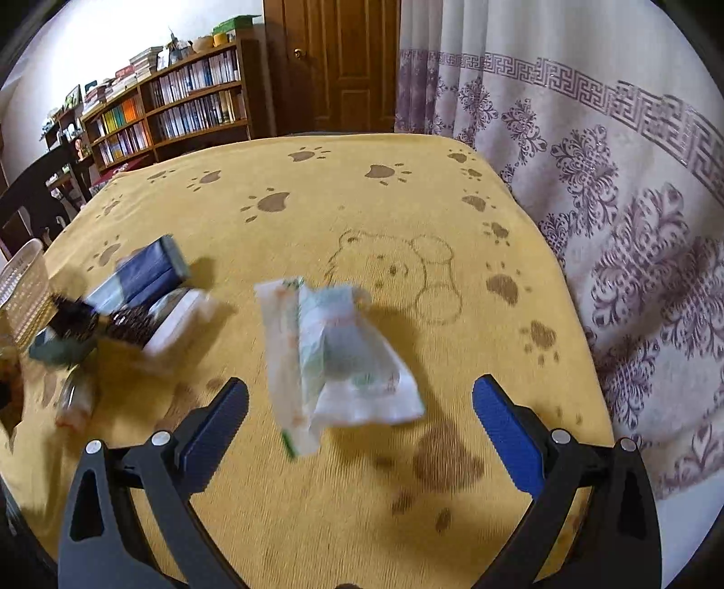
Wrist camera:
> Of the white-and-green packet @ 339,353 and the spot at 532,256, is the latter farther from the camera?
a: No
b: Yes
b
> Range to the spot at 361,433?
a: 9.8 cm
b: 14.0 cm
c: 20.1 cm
b
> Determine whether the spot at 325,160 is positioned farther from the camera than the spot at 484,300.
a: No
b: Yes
b
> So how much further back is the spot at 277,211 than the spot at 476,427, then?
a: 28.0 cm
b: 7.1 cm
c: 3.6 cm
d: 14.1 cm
d
